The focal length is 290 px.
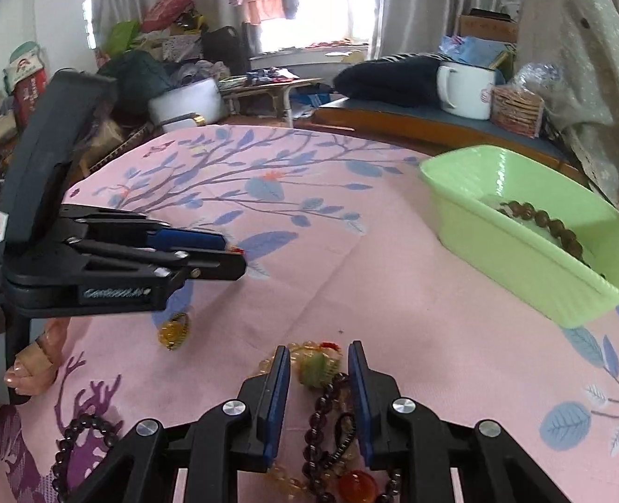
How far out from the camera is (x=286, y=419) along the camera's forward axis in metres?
0.112

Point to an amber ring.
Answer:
(173, 331)

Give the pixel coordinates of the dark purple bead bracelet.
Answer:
(343, 469)

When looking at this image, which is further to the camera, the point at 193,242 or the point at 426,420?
the point at 193,242

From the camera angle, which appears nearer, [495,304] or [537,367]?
[537,367]

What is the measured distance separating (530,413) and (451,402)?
4.6 centimetres

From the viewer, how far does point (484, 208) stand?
13.6 cm

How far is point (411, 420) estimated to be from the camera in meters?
0.065

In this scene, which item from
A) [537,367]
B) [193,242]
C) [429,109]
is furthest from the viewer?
[429,109]

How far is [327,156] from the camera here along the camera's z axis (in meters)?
0.340

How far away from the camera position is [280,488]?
8.7 cm

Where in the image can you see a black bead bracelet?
(77, 446)

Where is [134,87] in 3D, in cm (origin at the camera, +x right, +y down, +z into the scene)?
(-96.4, -94.5, 118.4)

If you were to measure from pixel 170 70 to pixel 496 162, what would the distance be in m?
1.963

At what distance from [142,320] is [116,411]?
0.217 feet

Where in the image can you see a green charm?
(317, 369)

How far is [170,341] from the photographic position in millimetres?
146

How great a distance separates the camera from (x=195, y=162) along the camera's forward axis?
0.388m

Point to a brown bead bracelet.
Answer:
[542, 218]

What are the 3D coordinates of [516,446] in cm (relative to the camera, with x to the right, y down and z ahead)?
(5.5, 5.0, 4.7)

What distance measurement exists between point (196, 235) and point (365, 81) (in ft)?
1.257

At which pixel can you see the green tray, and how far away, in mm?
(547,265), 115 mm

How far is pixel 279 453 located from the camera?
3.93 inches
